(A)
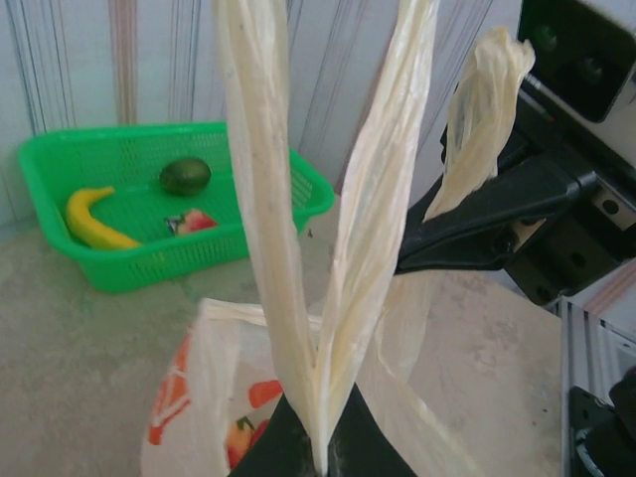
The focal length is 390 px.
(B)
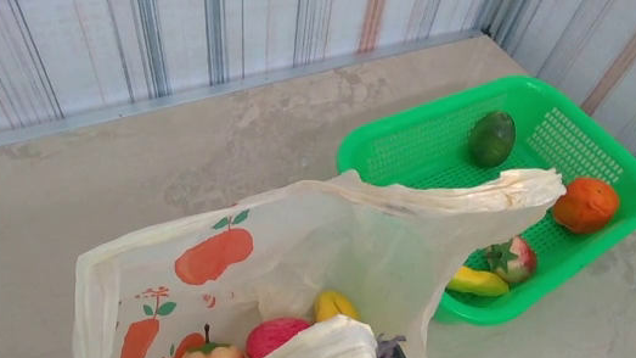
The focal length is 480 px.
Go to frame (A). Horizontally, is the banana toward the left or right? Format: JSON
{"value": "left"}
